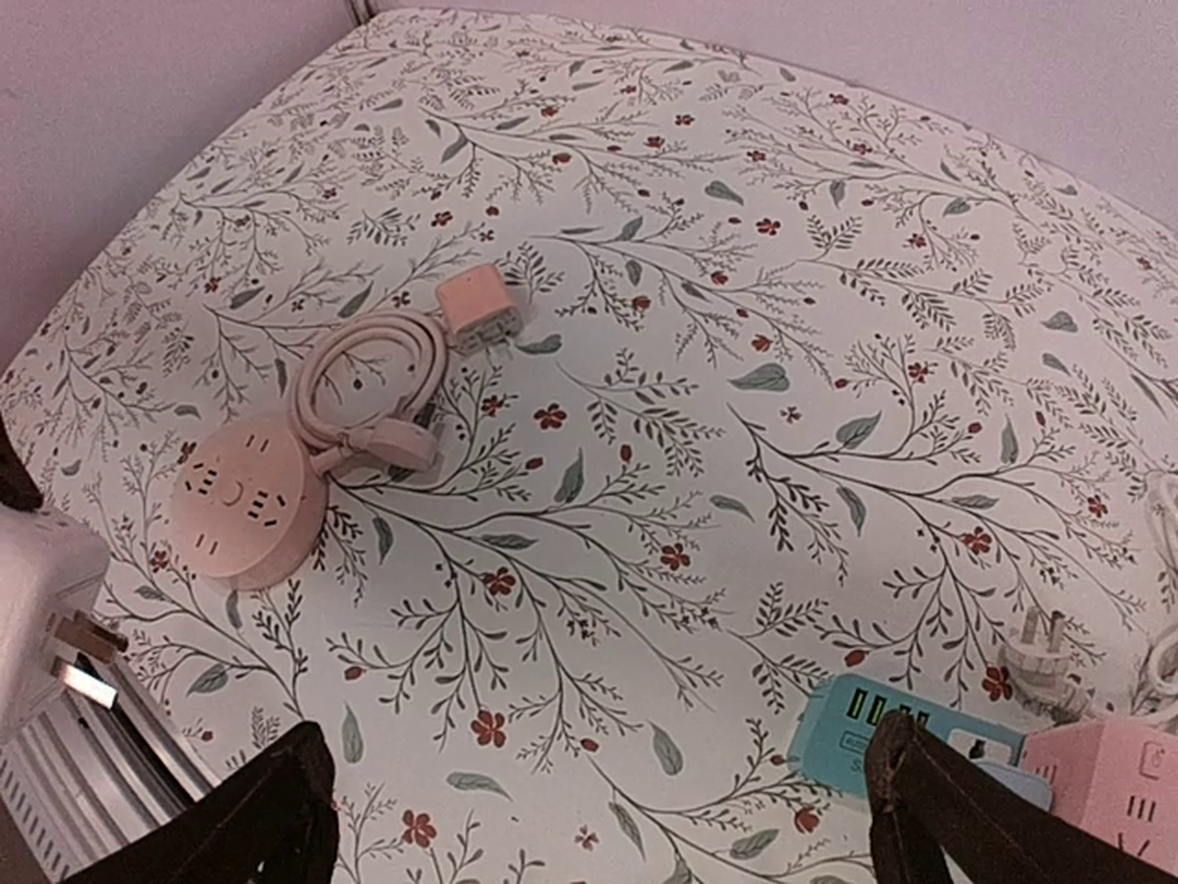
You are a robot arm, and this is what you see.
(1) how far is the teal USB power strip from the camera along each axis (x right, y down, z forward)? give three numbers in cm.
Solution: (10.5, 11.3, 23.1)
